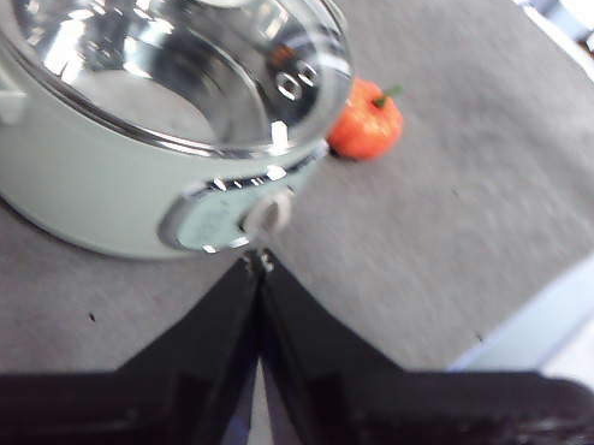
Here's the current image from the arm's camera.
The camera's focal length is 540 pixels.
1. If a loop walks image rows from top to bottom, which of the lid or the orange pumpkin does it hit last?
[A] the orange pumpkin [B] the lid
A
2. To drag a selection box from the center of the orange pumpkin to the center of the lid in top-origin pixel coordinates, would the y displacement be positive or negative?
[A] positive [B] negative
B
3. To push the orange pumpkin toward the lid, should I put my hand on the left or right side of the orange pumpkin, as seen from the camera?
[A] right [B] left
A
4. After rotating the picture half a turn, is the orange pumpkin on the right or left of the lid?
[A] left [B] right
A
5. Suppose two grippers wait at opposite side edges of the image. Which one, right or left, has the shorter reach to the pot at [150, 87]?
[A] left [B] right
A
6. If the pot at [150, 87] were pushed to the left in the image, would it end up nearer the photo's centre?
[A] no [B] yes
A
